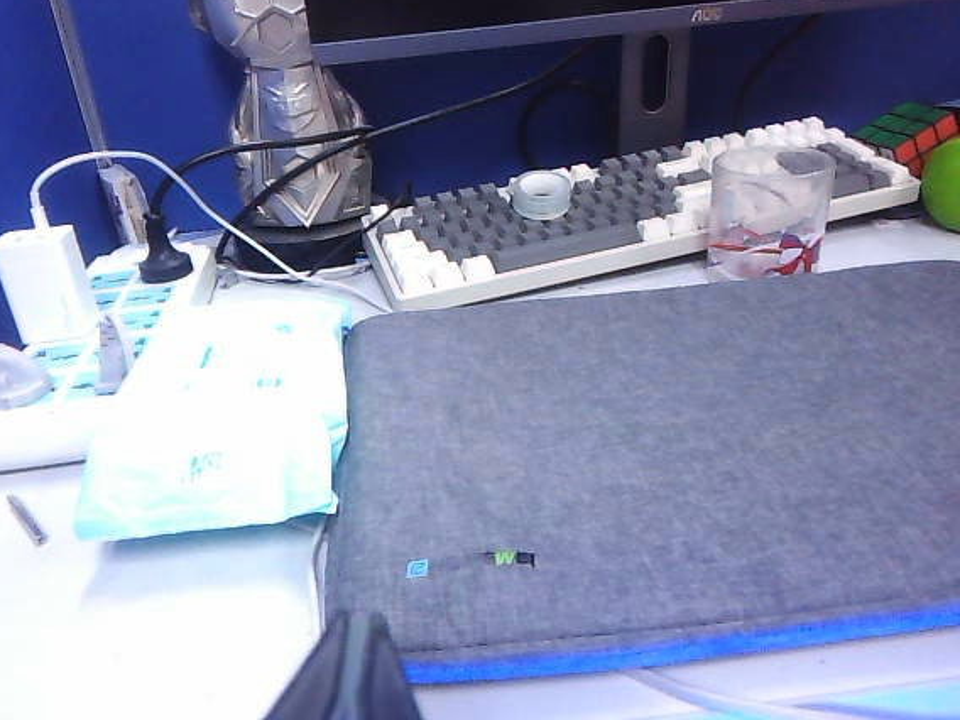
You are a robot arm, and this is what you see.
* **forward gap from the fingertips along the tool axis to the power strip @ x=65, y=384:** 0.303 m
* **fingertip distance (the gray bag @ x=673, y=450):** 0.290 m
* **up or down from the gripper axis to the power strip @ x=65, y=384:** down
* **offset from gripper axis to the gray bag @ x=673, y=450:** 0.119 m right, 0.148 m down
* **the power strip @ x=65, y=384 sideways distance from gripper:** 0.206 m left
